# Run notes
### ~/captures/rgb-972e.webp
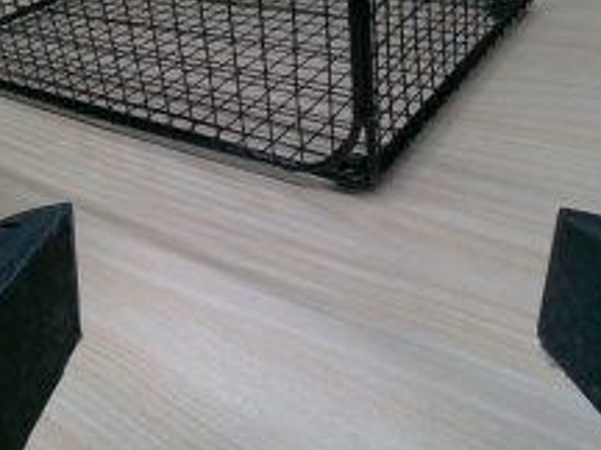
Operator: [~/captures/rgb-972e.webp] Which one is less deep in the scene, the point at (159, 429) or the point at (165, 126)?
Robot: the point at (159, 429)
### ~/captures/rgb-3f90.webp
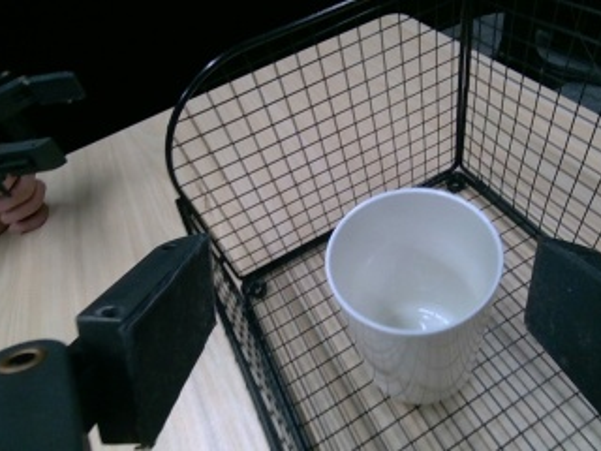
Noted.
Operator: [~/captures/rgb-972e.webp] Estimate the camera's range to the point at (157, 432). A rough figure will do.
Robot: 16cm
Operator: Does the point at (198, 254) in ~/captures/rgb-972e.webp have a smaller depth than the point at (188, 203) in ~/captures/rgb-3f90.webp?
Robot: yep
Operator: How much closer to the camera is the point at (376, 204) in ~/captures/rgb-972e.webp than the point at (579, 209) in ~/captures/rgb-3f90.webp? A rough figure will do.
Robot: 6cm
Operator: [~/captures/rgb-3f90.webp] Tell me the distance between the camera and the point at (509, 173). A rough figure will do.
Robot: 32cm
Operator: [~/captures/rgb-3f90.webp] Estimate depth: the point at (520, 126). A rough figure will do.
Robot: 35cm
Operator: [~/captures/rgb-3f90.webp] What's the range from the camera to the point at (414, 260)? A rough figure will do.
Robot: 22cm
